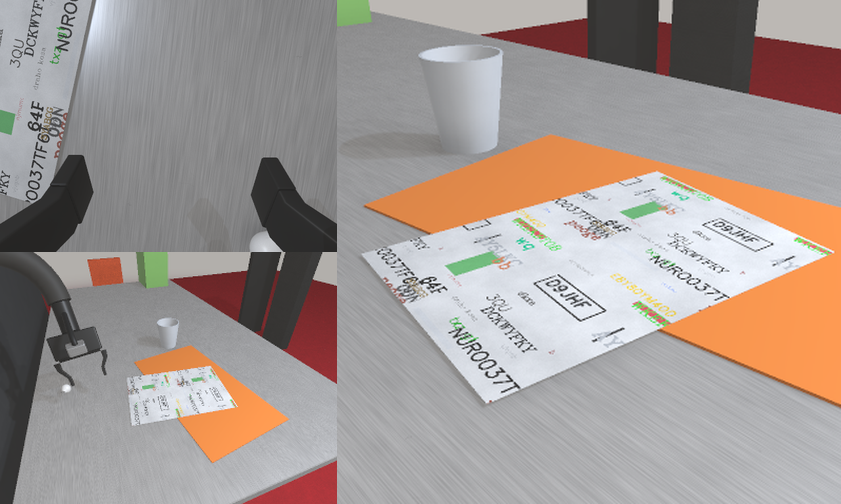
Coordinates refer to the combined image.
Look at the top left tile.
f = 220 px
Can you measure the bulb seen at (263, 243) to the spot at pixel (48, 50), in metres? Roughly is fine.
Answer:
0.23 metres
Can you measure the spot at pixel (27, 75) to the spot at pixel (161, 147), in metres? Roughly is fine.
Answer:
0.13 metres
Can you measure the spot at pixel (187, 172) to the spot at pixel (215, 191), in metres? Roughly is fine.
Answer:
0.03 metres
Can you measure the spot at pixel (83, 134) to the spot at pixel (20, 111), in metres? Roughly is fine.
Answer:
0.06 metres
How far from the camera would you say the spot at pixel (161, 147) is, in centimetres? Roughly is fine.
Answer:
18 centimetres
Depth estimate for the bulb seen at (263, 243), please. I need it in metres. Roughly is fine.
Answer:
0.16 metres
